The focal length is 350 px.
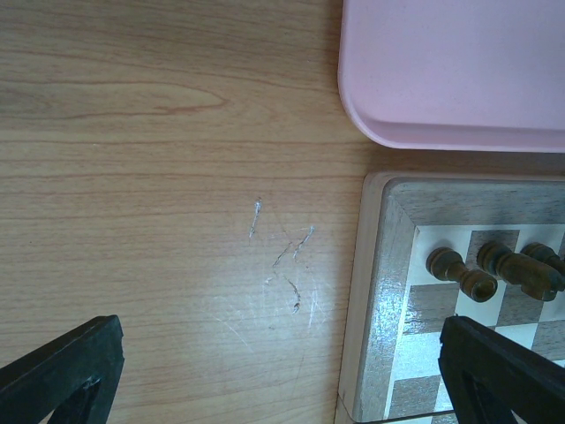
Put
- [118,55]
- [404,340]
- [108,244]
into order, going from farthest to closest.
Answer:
[404,340] → [108,244] → [118,55]

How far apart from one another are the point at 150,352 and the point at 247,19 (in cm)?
17.4

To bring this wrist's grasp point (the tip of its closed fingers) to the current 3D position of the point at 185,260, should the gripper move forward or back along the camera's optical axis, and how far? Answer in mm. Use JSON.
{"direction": "forward", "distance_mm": 81}

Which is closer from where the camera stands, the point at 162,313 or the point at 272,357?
the point at 162,313

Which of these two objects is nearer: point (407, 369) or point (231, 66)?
point (231, 66)

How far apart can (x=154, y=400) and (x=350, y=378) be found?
0.11 m

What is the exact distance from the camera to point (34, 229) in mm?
157

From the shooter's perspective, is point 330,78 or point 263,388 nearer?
point 330,78

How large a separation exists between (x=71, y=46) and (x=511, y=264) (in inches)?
8.66

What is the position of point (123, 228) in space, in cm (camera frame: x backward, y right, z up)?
(-16.5, -7.5, -0.7)

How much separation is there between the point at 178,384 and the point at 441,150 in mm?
198

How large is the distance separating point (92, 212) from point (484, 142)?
0.652 feet

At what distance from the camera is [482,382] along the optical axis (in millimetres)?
76

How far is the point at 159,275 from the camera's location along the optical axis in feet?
0.58

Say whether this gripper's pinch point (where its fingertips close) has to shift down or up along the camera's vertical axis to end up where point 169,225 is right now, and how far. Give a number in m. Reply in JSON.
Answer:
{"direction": "up", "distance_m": 0.028}

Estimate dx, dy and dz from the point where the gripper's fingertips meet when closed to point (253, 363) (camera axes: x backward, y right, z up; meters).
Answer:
(-0.107, -0.016, -0.054)

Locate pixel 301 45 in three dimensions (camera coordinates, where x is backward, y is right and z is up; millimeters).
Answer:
(-159, 10, 78)

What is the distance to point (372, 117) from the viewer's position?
172 millimetres

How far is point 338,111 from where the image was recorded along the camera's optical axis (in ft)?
0.56

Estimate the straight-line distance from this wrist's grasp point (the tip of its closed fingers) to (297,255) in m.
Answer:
0.10

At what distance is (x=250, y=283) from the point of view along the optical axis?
18.8cm

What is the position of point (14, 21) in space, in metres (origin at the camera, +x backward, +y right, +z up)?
(-0.134, -0.104, 0.075)

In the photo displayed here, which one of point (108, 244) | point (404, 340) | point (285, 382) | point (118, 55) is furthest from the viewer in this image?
point (285, 382)

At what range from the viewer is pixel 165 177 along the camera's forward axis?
0.535 ft

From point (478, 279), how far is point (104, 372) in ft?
0.48

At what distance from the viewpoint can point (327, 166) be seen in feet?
0.58

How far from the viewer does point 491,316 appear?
0.648 feet
